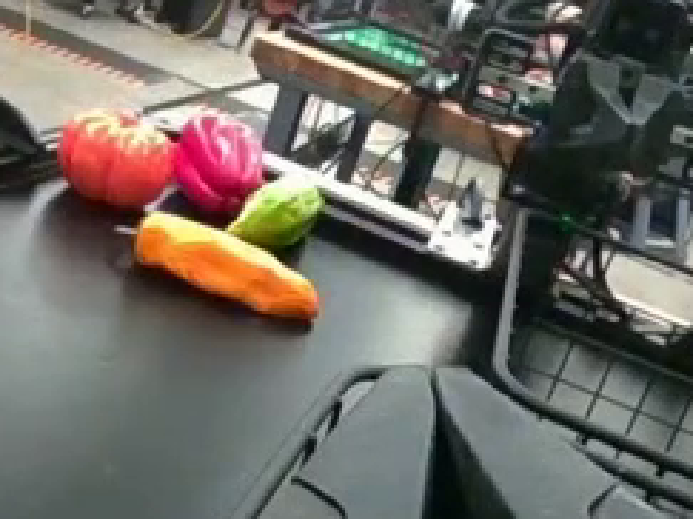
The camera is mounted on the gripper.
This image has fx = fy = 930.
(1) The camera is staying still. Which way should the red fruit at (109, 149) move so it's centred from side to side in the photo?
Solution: right
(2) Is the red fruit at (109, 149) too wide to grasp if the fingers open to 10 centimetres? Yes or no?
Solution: No.
